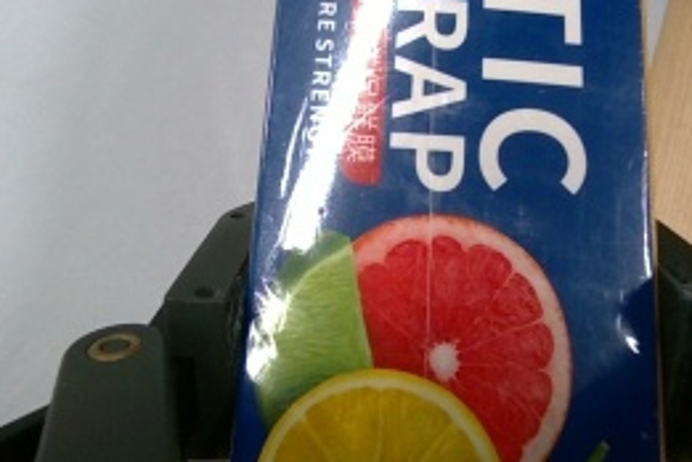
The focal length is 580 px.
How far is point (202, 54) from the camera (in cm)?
21.5
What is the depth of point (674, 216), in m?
0.234
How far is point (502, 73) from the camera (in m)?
0.085
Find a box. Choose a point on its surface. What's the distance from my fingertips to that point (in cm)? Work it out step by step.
Where the fingertips would meet: pixel (425, 244), depth ≈ 11.2 cm
Box: pixel (449, 391), depth ≈ 7.4 cm
Ahead = object depth - fingertip depth = 7.4 - 11.2 = -3.8 cm
Right of the fingertips ≈ 0.0 cm
Down from the fingertips ≈ 1.8 cm
Straight-line distance = √(ahead² + right² + down²) = √((-3.8)² + 0.0² + 1.8²) = 4.2 cm
